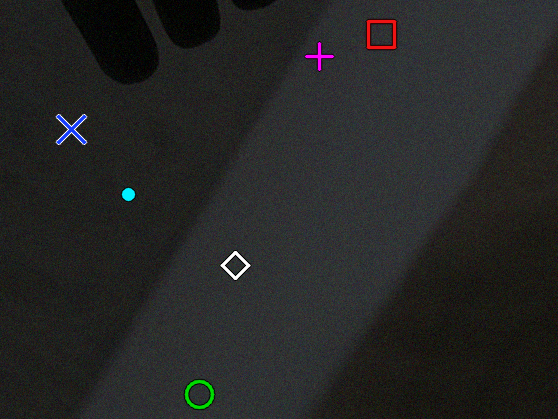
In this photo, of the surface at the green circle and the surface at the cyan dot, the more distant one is the surface at the cyan dot.
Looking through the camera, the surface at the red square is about 531 millimetres away.
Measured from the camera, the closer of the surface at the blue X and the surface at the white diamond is the surface at the white diamond.
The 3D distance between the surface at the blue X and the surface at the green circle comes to 292 millimetres.
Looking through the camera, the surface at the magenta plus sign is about 648 millimetres away.
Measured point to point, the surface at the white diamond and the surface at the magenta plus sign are 276 millimetres apart.
